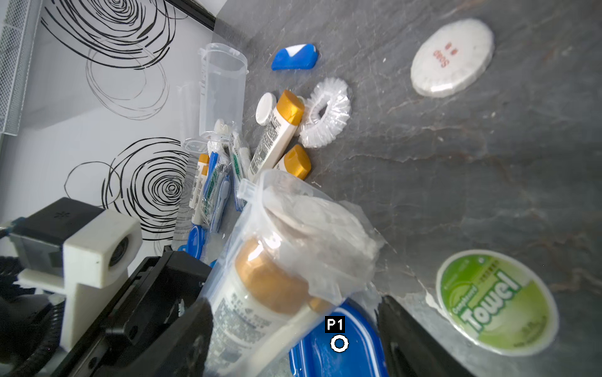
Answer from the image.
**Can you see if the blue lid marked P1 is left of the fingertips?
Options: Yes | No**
No

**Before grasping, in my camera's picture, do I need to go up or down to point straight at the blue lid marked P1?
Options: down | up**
down

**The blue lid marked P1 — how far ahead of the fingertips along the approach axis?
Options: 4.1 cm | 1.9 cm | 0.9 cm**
4.1 cm

